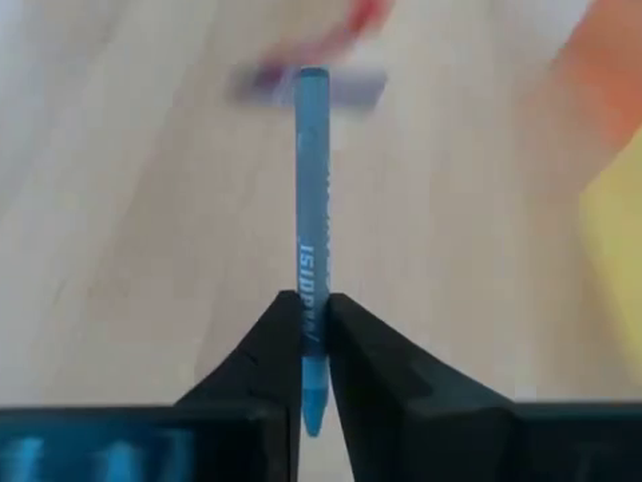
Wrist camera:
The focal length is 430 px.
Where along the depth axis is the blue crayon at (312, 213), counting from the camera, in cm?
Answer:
9.4 centimetres.
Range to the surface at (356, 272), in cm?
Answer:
19.1 centimetres.
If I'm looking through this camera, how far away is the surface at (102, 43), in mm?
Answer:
226 millimetres.
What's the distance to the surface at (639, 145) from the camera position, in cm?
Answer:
21.7 centimetres.
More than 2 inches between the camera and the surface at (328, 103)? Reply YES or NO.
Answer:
YES.
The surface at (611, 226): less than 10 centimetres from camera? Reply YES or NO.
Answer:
NO.
